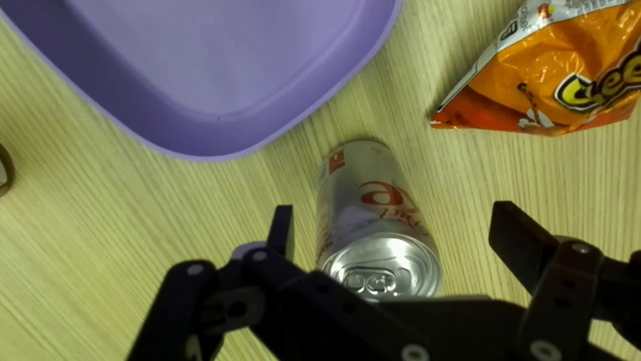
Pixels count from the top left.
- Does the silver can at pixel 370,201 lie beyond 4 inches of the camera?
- Yep
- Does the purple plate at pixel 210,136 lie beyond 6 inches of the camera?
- Yep
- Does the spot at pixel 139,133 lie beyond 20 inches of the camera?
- Nope
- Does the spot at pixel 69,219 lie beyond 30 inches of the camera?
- Nope
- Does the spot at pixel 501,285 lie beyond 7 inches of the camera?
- Yep
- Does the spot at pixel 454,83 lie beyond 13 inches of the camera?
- Nope
